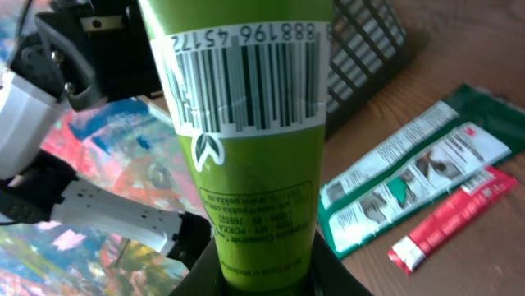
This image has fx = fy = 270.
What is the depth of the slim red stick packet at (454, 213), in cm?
29.9
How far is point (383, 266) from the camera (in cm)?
33.9
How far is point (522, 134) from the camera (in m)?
0.296
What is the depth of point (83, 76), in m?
0.171
